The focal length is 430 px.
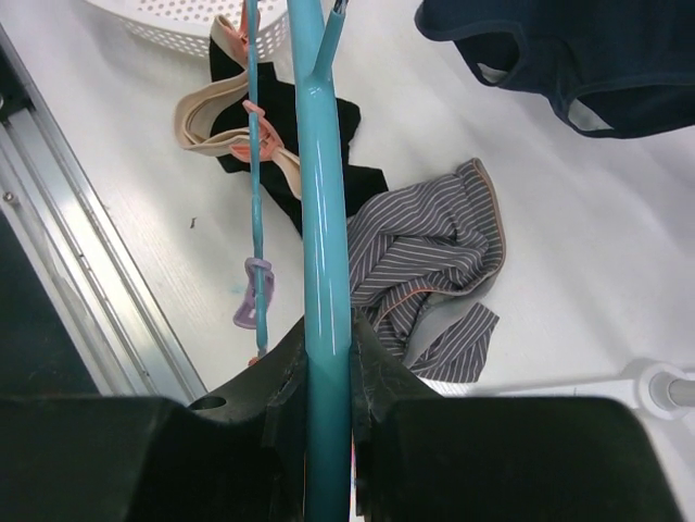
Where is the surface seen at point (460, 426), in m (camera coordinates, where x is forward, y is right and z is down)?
(0.033, 0.009, 0.013)

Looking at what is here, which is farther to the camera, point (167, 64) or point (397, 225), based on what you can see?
point (167, 64)

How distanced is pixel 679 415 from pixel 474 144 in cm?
33.8

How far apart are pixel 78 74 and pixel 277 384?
0.531 m

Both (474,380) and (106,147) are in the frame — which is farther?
(106,147)

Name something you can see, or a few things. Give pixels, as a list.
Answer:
- blue hanger (325, 218)

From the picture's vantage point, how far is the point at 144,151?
45.8 cm

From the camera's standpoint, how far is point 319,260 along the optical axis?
4.38 inches

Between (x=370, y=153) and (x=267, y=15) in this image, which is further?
(x=370, y=153)

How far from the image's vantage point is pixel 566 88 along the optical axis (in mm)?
328

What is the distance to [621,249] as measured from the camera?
462 mm

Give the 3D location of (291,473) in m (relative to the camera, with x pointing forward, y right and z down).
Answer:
(0.076, -0.010, 0.037)

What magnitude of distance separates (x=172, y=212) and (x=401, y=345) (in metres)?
0.274

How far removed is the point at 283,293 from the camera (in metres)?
0.442

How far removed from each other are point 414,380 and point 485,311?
0.367m

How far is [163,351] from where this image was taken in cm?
42.9

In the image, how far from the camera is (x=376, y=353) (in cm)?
10.2

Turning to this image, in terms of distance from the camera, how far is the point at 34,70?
46.6 centimetres
